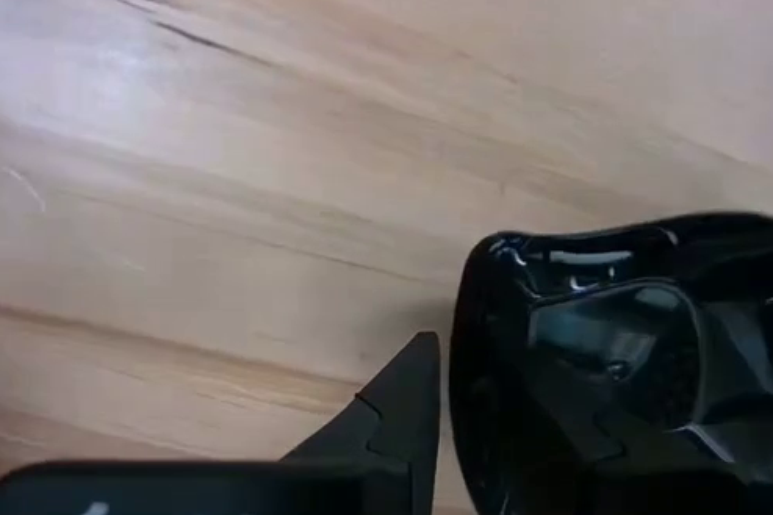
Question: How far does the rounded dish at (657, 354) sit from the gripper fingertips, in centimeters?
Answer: The distance separating the rounded dish at (657, 354) from the fingertips is 4.6 cm.

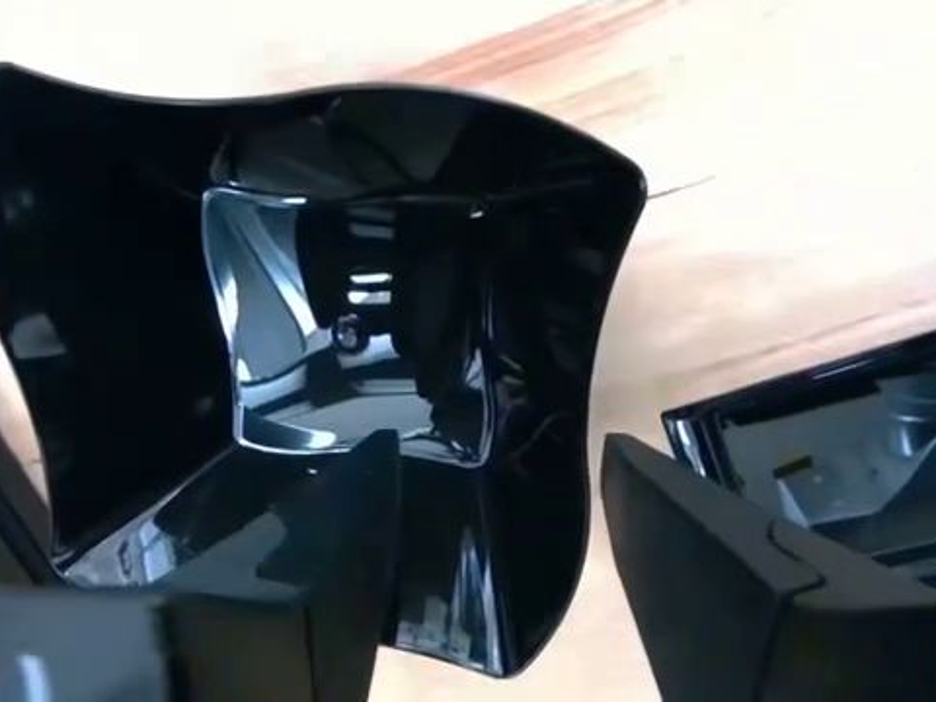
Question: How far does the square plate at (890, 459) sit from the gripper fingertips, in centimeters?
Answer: The distance separating the square plate at (890, 459) from the fingertips is 6.8 cm.

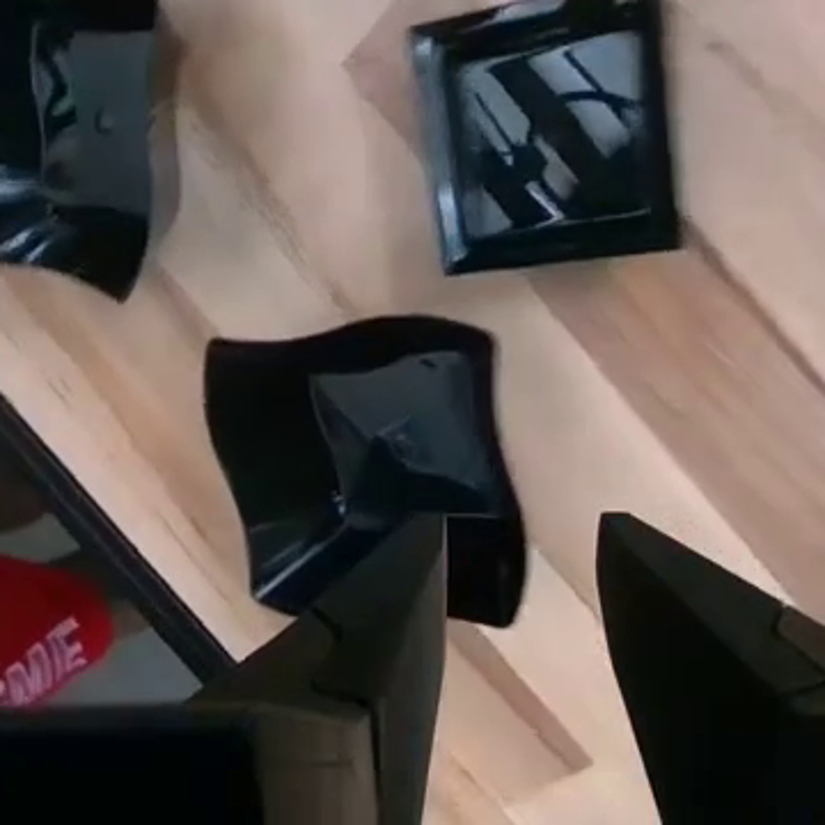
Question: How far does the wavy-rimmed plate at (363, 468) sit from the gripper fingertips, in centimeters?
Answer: The distance separating the wavy-rimmed plate at (363, 468) from the fingertips is 11.1 cm.

